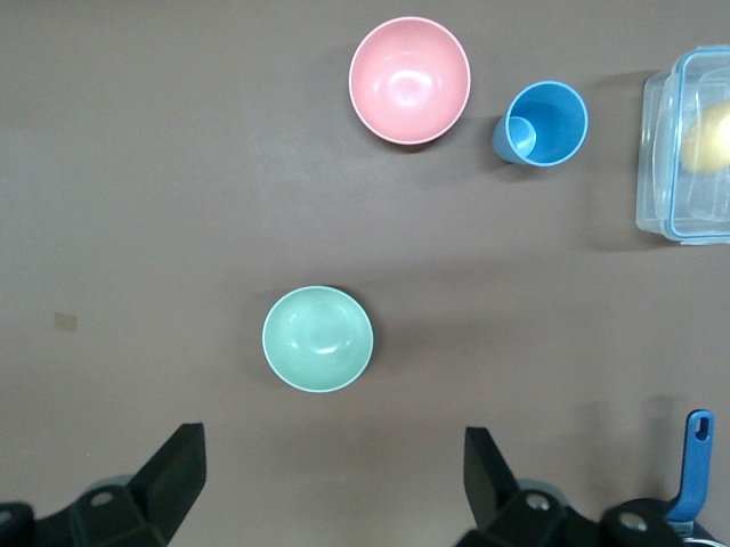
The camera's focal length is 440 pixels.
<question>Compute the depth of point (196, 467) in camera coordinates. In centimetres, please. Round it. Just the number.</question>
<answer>14</answer>
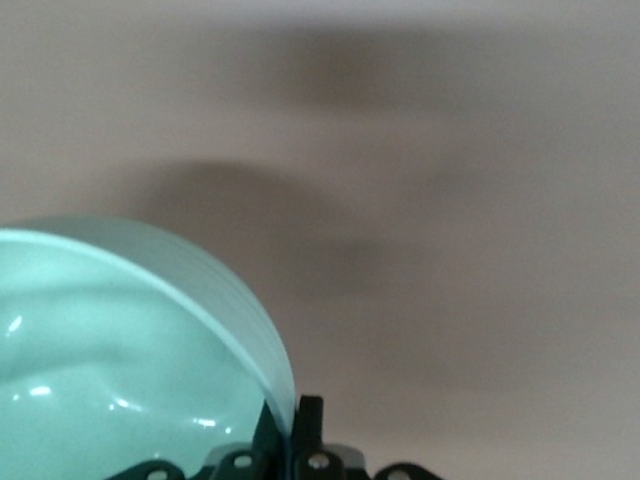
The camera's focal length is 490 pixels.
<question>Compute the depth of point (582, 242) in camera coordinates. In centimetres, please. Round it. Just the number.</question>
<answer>24</answer>
